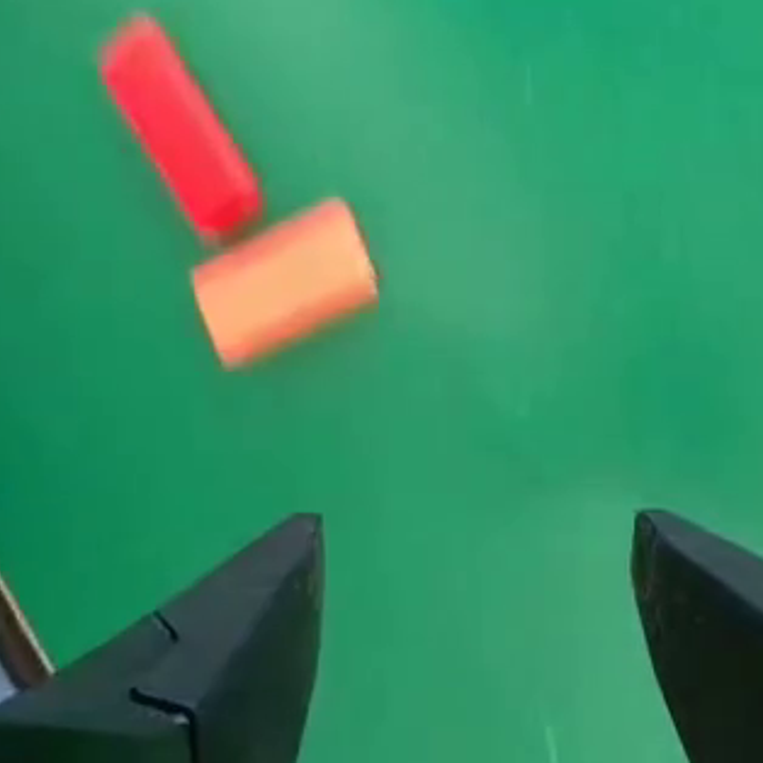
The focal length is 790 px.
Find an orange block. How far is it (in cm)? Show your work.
Location: (285, 278)
Edges: (203, 321), (364, 246)
Size in the image = sqrt((364 - 203)^2 + (321 - 246)^2) = 178 px
Actual size ≈ 7.1 cm
Distance from the camera = focal length * actual size / size in the image = 790 * 7.1 / 178 = 31.5 cm
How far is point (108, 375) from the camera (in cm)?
34.2
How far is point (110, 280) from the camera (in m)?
0.338
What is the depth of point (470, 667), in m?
0.303
